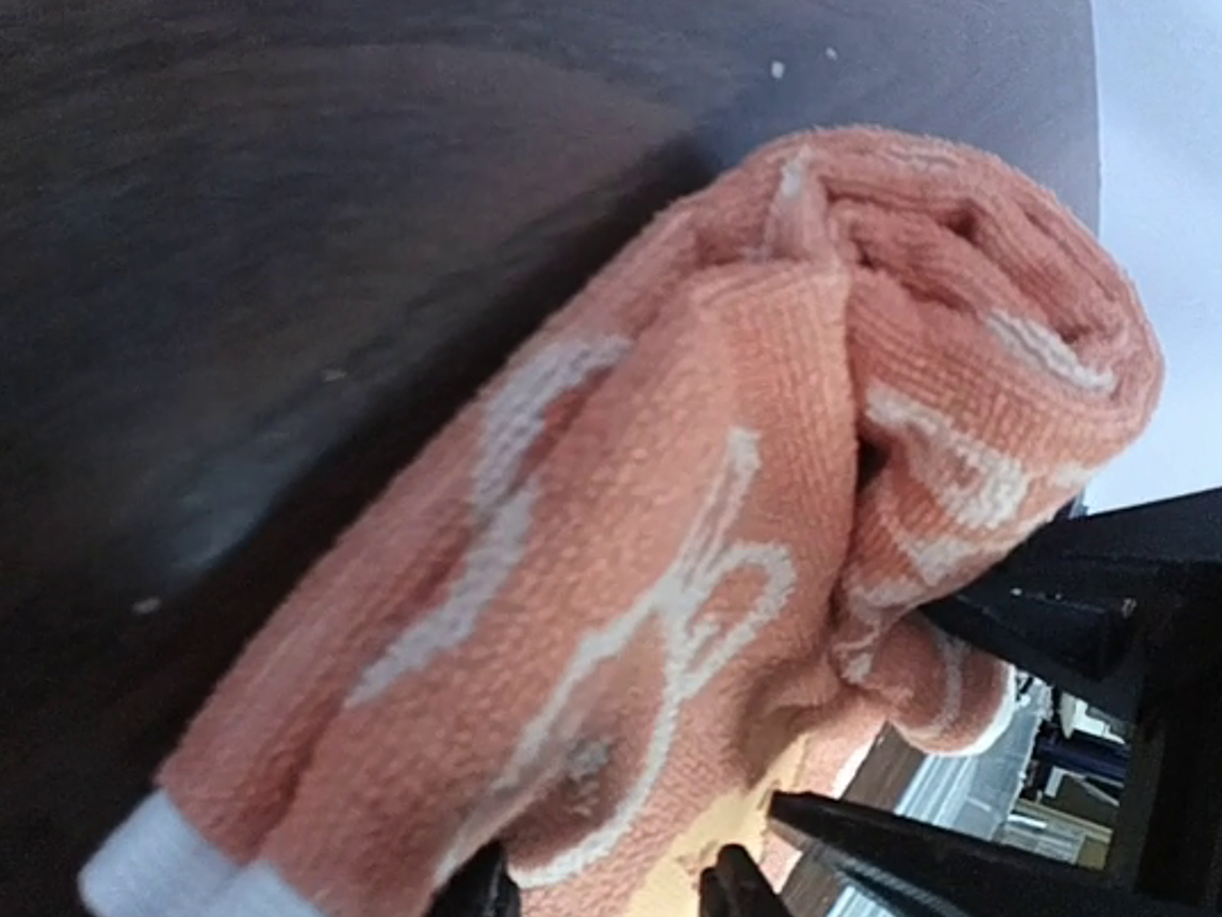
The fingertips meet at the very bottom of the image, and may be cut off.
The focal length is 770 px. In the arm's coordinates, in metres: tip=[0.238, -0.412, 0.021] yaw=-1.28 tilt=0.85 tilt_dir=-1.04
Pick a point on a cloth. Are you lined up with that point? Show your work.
Cloth: at (618, 617)
Spot straight below the gripper: (591, 868)
Error right in the picture: about -0.006 m (measured in the arm's xy plane; from this camera angle, the point appears right of the landing spot)
Error up in the picture: about 0.043 m
Picture right, in the arm's axes = (cos(yaw), sin(yaw)) = (cos(-1.28), sin(-1.28)) = (0.287, -0.958)
Picture up, in the arm's axes = (-sin(yaw), cos(yaw)) = (0.958, 0.287)
Move = error right * picture right + error up * picture up = -0.006 * (0.287, -0.958) + 0.043 * (0.958, 0.287) = (0.039, 0.018) m
New position = tip + move = (0.238, -0.412) + (0.039, 0.018) = (0.277, -0.394) m
Distance to move = sqrt(0.039^2 + 0.018^2) = 0.043 m
Lined up (within 0.02 m)? 0.043 >= 0.02, so no
